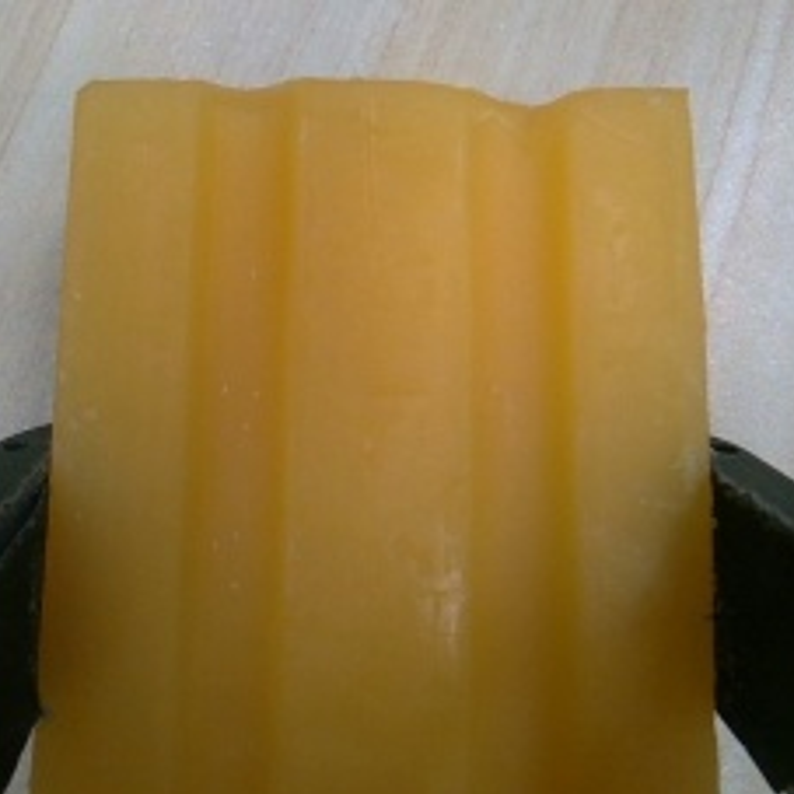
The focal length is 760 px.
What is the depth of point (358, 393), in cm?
7.2
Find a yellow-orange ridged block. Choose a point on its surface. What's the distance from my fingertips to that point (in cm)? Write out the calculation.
Where the fingertips would meet: at (355, 470), depth ≈ 11.4 cm
Yellow-orange ridged block: at (372, 473), depth ≈ 7.2 cm
Ahead = object depth − fingertip depth = 7.2 − 11.4 = -4.2 cm
Right of the fingertips ≈ -0.2 cm
Down from the fingertips ≈ -0.2 cm
Straight-line distance = √(ahead² + right² + down²) = √((-4.2)² + (-0.2)² + (-0.2)²) = 4.2 cm
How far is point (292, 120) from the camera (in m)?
0.076
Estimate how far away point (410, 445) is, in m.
0.072
